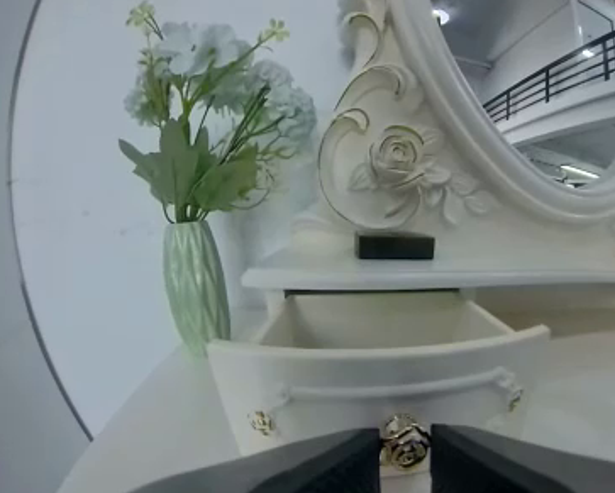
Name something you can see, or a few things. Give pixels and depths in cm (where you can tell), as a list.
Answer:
- oval mirror [534,34]
- small gold knob [404,439]: 7.8 cm
- small black box [395,246]: 19.6 cm
- drawer [365,368]

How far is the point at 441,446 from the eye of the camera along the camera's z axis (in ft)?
0.225

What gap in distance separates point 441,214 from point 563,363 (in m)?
0.212

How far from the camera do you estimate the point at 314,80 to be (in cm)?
28.6

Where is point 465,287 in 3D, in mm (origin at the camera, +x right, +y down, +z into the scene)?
(106, 25, 150)

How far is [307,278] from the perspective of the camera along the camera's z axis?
16.7 cm

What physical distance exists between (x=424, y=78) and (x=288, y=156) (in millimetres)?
171

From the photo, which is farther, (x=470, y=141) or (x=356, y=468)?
(x=470, y=141)

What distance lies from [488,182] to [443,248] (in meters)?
0.099

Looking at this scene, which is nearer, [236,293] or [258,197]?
[258,197]

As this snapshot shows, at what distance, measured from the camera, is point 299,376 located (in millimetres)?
100

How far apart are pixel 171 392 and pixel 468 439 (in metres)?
0.225

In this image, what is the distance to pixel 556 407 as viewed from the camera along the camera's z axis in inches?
3.97

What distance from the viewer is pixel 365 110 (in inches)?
10.79

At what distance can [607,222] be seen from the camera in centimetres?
21.3

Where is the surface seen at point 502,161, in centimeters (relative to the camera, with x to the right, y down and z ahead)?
(21.3, -11.1, 23.7)

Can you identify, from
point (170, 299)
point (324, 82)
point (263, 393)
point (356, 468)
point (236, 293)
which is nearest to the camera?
point (356, 468)

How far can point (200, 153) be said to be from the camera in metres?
0.218
